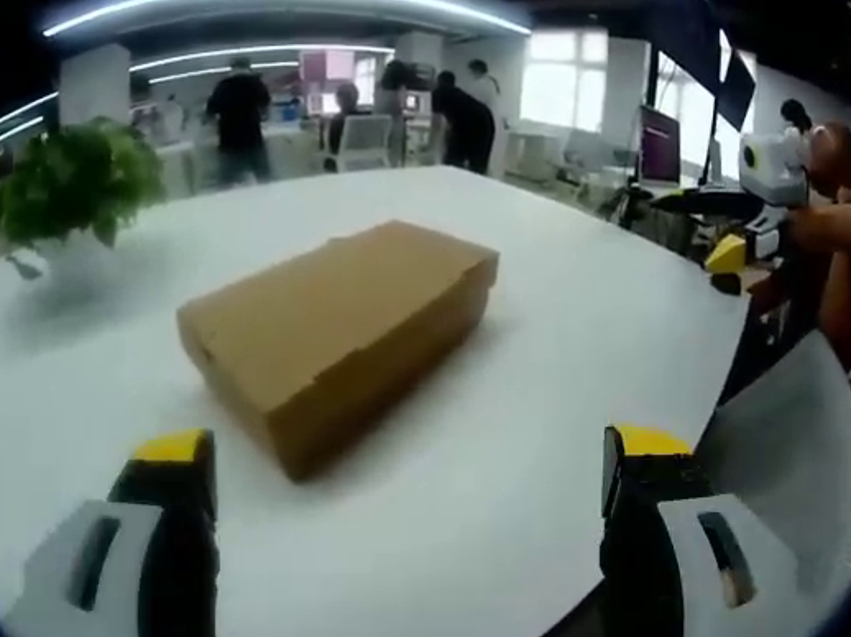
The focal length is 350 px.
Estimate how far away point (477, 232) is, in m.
0.693
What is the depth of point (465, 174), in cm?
121.8
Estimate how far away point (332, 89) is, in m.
3.070
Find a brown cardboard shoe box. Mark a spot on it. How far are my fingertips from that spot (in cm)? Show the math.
Where the fingertips would meet: at (403, 414), depth ~ 12.4 cm
Brown cardboard shoe box: at (308, 347), depth ~ 22.7 cm
Ahead = object depth - fingertip depth = 22.7 - 12.4 = 10.3 cm
Right of the fingertips ~ -6.7 cm
Down from the fingertips ~ -0.5 cm
Distance = sqrt(ahead**2 + right**2 + down**2) = sqrt(10.3**2 + (-6.7)**2 + (-0.5)**2) = 12.3 cm
